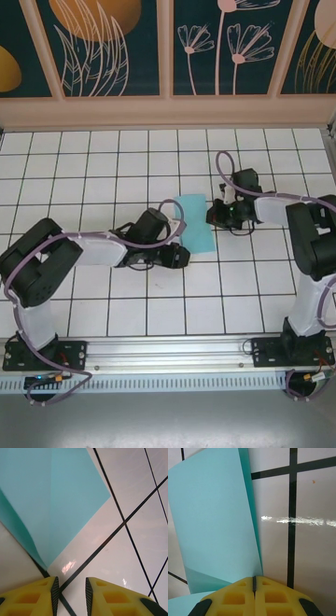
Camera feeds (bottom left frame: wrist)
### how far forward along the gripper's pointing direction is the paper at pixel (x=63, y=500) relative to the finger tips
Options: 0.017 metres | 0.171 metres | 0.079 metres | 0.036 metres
0.036 metres

